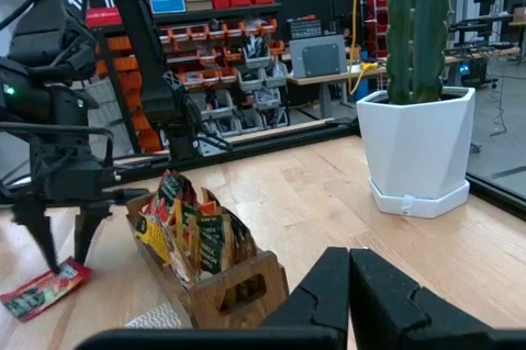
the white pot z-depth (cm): 40.1
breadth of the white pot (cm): 12.4
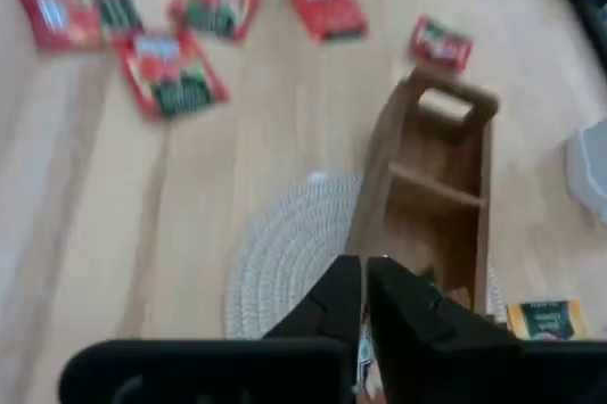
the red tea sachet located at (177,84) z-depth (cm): 28.0
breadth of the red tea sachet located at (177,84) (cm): 6.3
